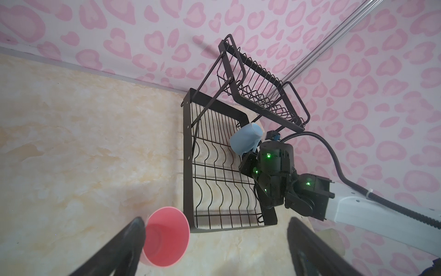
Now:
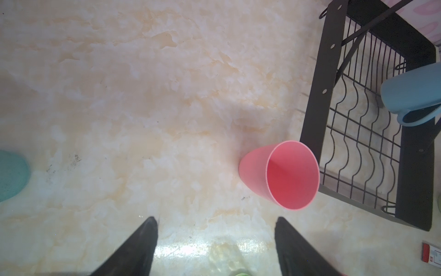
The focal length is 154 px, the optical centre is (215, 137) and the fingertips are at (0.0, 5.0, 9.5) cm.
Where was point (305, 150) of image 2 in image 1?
[175, 213]
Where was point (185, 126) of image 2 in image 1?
[60, 232]
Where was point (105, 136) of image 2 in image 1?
out of view
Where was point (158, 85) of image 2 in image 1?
[18, 199]
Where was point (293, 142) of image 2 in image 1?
[164, 209]
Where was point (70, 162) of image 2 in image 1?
out of view
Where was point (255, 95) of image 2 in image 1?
[139, 173]
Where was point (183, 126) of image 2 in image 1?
[58, 233]
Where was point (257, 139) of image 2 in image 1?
[148, 210]
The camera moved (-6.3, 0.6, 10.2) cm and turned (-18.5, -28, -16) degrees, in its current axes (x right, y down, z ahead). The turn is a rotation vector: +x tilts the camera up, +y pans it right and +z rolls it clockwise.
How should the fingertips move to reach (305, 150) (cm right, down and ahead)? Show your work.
Same point in image 1: (175, 213)
Lens distortion: small
Without the rotation = (175, 213) rotated by (18.5, 28, 16) degrees = (241, 155)
Shift in x = 241 - 305 = -64 px
Pixels from centre = 241 - 215 = 26 px
Depth = (focal length * move right - pixels from centre * move ahead) / shift = (154 * (-6.3) - 26 * 10.2) / (-64) = (-970.2 - 265.2) / (-64) = -1235.4 / (-64) = 19.3 cm
Right of the camera = (x - centre x) * depth / focal length = (305 - 215) * 19.3 / 154 = 11.3 cm
Down from the camera = (y - centre y) * depth / focal length = (150 - 137) * 19.3 / 154 = 1.6 cm
Offset = (right, down, depth) - fingertips = (11.3, 1.6, 19.3) - (0.0, 5.0, 9.5) = (11.3, -3.4, 9.8) cm
Between the fingers? no
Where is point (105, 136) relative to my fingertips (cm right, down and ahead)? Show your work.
Same point in image 1: out of view, so can't triangulate
Estimated depth: about 23.2 cm
Right of the camera = (x - centre x) * depth / focal length = (105 - 215) * 23.2 / 154 = -16.6 cm
Down from the camera = (y - centre y) * depth / focal length = (136 - 137) * 23.2 / 154 = -0.2 cm
Offset = (right, down, depth) - fingertips = (-16.6, -0.2, 23.2) - (0.0, 5.0, 9.5) = (-16.6, -5.2, 13.7) cm
Between the fingers? no
